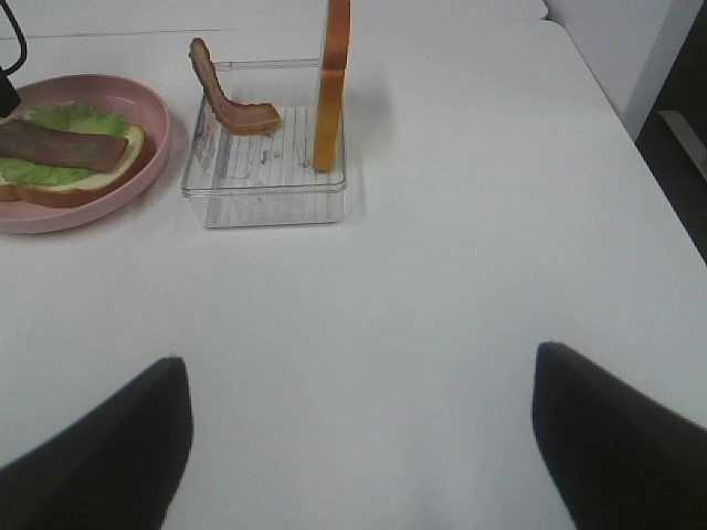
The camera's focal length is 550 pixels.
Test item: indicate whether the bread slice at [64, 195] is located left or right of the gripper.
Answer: left
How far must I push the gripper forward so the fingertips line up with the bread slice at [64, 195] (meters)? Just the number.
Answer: 0.360
